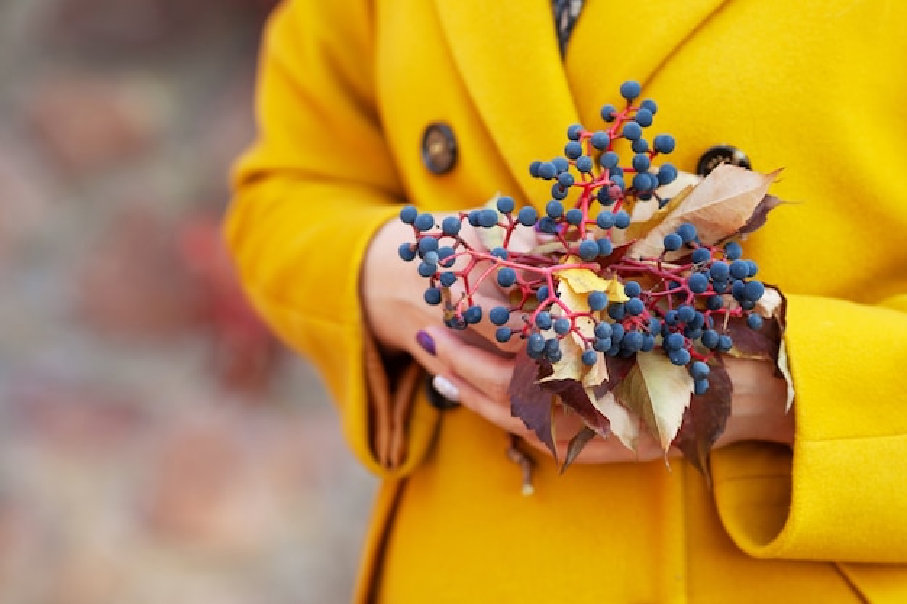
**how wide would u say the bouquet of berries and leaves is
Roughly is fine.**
194 millimetres

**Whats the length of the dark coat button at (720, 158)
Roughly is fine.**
26 millimetres

